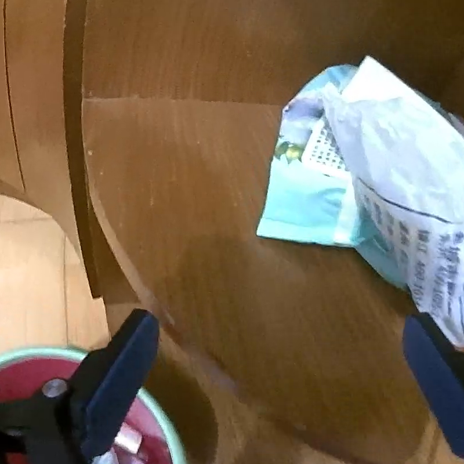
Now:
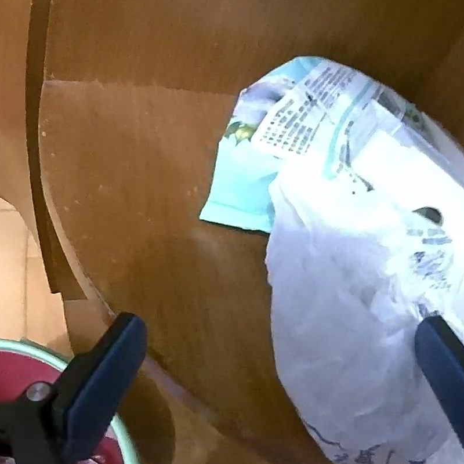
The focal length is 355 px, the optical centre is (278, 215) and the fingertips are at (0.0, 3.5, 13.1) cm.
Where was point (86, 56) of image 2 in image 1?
[124, 73]
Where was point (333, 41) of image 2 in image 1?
[360, 44]
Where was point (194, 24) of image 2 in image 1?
[225, 36]
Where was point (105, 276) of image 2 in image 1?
[161, 285]
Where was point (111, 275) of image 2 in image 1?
[167, 284]
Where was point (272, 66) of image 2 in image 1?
[307, 77]
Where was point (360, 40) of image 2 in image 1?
[385, 42]
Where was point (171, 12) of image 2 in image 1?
[204, 26]
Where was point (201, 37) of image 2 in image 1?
[234, 48]
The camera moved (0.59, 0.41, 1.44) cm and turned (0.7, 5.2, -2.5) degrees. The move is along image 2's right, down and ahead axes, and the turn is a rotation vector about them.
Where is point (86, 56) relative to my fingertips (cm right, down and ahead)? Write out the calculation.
Same point in image 1: (124, 73)
Lens distortion: too large to triangulate
Depth ≈ 20.8 cm
Right of the camera ≈ -13.7 cm
Down from the camera ≈ -11.4 cm
From the fingertips = (right, down, depth) − fingertips = (-13.7, -11.4, 20.8) − (0.0, 3.5, 13.1) = (-13.7, -14.9, 7.7) cm
Between the fingers? no
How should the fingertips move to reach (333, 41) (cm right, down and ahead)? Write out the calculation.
Same point in image 1: (360, 44)
Lens distortion: large, but it has little effect on this depth
With the camera's turn undone = (360, 44) rotated by (-0.7, -5.2, 2.5) degrees = (333, 55)
Disparity in y = 55 − 41 = 14 px
Pixels from centre = 55 − 215 = -160 px
Depth = (focal length × move down − pixels from centre × move ahead) / disparity = (355 × 0.41 − (-160) × 1.44) / 14 = (145.55 − (-230.4)) / 14 = 375.95 / 14 = 26.9 cm
Right of the camera ≈ 4.6 cm
Down from the camera ≈ -14.6 cm
From the fingertips = (right, down, depth) − fingertips = (4.6, -14.6, 26.9) − (0.0, 3.5, 13.1) = (4.6, -18.1, 13.8) cm
Between the fingers? no
